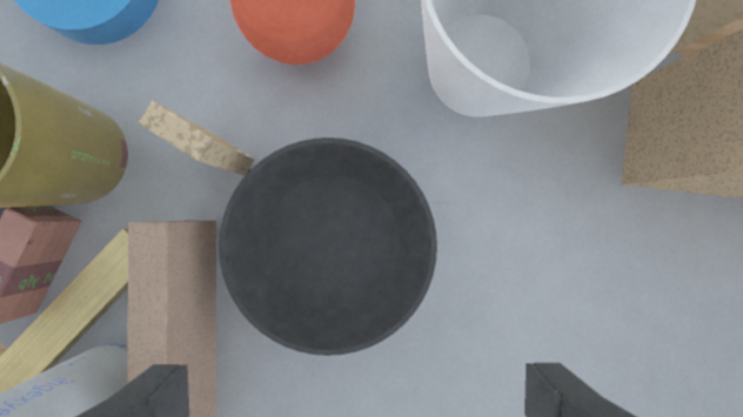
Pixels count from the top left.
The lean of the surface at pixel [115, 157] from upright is 3 deg.
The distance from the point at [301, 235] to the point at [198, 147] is 7.5 cm.
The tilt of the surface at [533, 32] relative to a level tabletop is 79 deg.
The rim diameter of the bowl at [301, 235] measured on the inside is 9.2 cm.
